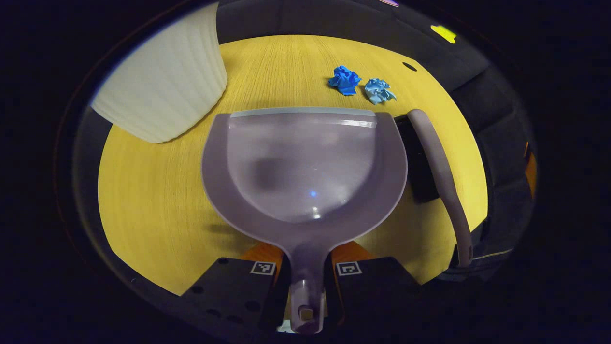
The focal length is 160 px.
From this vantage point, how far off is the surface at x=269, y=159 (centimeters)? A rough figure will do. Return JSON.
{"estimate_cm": 15}
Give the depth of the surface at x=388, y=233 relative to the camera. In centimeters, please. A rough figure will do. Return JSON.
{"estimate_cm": 15}
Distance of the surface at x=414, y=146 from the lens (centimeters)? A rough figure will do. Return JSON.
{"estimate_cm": 16}
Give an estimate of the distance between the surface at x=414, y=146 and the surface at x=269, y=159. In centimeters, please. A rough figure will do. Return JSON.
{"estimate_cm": 18}
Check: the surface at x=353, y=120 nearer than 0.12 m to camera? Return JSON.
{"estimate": false}
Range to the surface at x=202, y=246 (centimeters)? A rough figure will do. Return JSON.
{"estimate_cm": 13}
